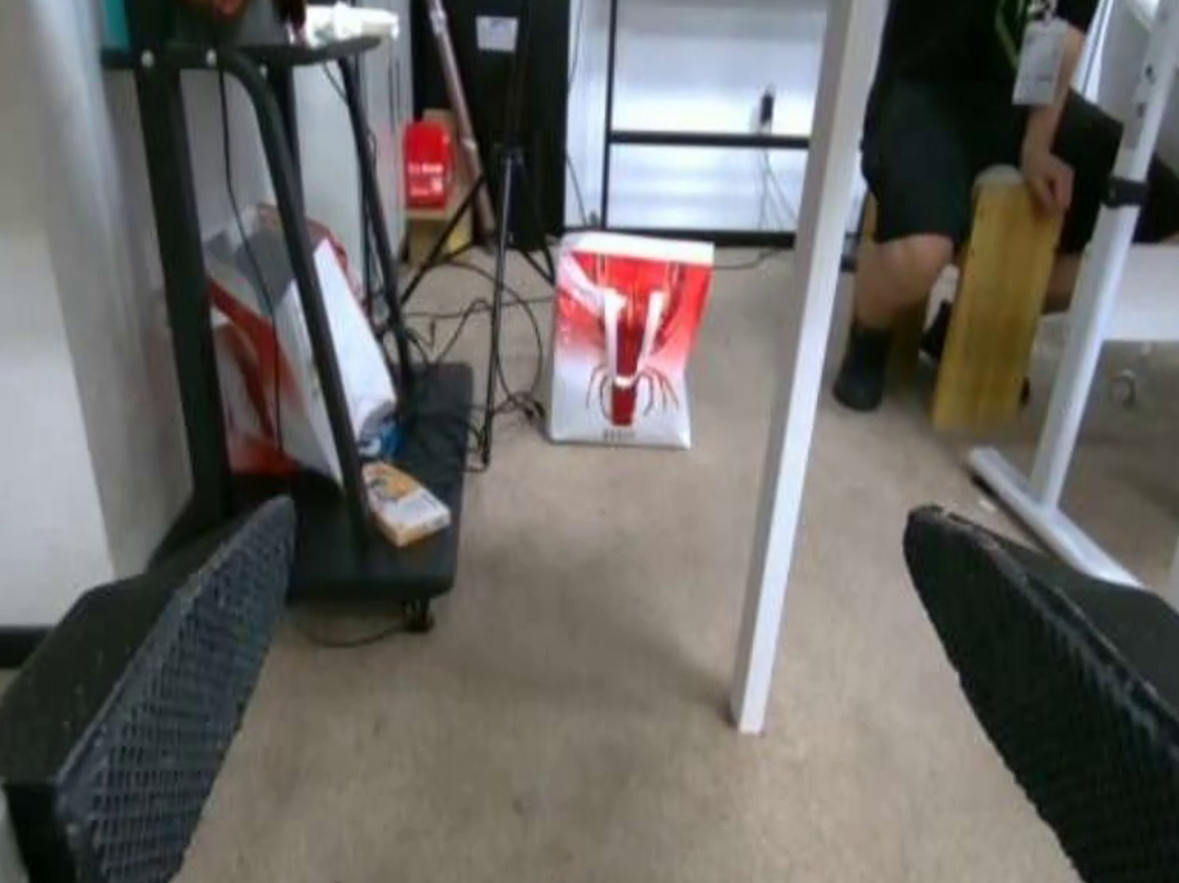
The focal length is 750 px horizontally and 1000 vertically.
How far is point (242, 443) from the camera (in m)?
1.231
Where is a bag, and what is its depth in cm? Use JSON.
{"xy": [631, 293], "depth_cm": 143.3}
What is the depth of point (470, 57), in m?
2.603
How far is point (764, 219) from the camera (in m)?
2.855
